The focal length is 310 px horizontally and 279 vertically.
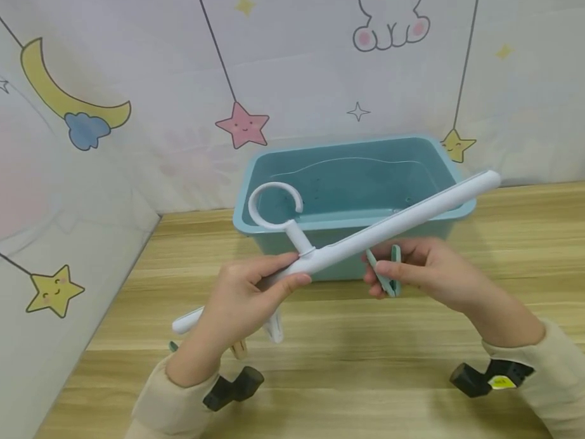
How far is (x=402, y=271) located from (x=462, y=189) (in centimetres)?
9.8

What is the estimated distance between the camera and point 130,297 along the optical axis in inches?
22.54

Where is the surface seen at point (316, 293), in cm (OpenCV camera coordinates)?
(4.0, 13.7, 51.6)

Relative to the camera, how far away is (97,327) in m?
0.535

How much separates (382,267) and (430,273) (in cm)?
4.4

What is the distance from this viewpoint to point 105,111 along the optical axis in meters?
0.573

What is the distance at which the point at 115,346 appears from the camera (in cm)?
49.9

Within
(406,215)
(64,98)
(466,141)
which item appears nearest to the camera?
(406,215)

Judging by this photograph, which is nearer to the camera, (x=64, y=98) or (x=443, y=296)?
(x=443, y=296)

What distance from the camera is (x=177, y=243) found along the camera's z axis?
667 millimetres

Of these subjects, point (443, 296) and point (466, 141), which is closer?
point (443, 296)

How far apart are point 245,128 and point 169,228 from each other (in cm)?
30.8

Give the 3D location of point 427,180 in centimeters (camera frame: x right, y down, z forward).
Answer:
(24.3, -7.9, 55.2)

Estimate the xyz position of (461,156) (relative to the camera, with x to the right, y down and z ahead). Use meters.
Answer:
(0.340, -0.141, 0.617)

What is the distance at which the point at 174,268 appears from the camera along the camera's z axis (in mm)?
608

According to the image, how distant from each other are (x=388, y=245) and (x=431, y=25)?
15.60 inches

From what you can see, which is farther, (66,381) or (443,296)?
(66,381)

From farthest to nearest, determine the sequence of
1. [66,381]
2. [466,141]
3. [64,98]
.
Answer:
1. [466,141]
2. [64,98]
3. [66,381]

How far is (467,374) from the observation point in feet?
1.008

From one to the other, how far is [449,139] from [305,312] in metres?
0.452

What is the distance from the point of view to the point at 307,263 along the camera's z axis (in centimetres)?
30.9

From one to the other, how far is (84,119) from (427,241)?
2.012 feet

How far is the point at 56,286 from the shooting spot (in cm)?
48.0
